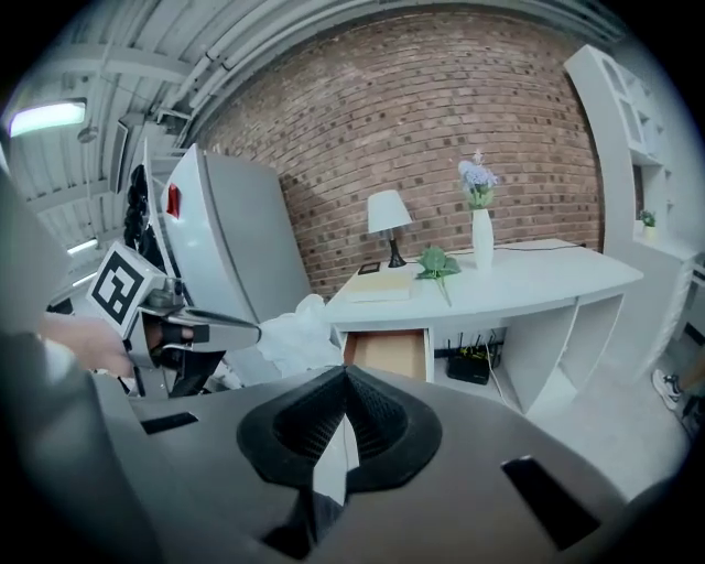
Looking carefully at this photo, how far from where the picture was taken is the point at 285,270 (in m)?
0.931

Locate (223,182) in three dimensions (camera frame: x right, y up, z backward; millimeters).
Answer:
(-560, 438, -562)

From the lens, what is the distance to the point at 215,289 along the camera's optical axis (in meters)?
0.639

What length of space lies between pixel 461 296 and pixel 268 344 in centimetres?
47.0

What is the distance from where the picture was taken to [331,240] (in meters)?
1.058

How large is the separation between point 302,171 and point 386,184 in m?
0.544

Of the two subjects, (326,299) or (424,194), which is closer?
(424,194)

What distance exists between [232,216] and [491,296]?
3.236 ft

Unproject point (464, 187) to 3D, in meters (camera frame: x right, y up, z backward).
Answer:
(0.381, 0.313, -0.448)

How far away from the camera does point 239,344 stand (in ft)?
0.545

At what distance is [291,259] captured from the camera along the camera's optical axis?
98.9 cm

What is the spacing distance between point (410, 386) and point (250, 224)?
0.886 metres

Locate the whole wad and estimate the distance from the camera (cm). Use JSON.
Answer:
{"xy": [292, 337], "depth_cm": 19.9}

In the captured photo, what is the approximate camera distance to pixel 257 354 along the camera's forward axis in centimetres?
73.6

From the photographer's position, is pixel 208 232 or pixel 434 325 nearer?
pixel 434 325

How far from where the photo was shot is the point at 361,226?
3.168ft

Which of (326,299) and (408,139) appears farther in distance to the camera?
(326,299)

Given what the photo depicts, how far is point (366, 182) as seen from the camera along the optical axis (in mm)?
862
